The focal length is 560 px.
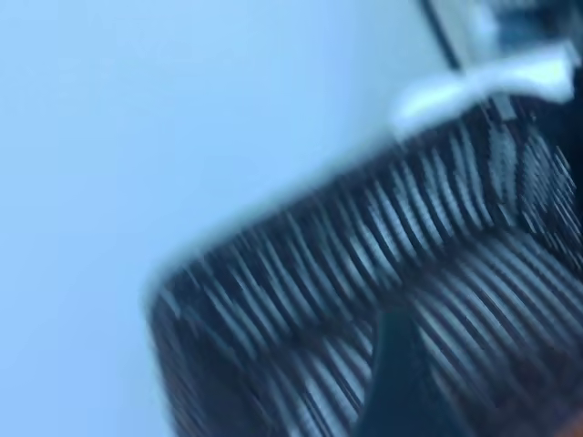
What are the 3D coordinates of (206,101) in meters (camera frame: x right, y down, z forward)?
(-0.100, -0.136, 0.616)

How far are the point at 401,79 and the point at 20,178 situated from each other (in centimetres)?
60.5

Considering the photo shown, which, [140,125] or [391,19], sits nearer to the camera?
[140,125]

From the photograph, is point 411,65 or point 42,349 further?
point 411,65

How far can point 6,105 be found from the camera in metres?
0.448

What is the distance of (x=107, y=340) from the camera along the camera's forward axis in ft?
1.710

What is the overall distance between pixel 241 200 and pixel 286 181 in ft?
0.286

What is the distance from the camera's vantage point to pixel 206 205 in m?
0.613

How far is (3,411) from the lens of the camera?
0.454 metres

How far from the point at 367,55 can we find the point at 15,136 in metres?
0.552

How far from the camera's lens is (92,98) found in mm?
507

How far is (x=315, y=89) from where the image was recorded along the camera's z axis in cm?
77.0

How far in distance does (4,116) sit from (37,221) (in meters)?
0.088

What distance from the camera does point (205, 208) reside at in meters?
0.612

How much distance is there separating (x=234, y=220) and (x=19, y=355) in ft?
0.865

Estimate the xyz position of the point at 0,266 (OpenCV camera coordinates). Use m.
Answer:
(-0.235, 0.033, 0.446)

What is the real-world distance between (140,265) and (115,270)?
0.092ft

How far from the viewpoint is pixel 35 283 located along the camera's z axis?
0.469 m

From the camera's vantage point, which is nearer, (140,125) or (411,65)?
(140,125)

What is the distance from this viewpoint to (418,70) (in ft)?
2.859

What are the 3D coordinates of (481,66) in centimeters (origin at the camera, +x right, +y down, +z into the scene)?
(25.7, -22.2, 78.7)
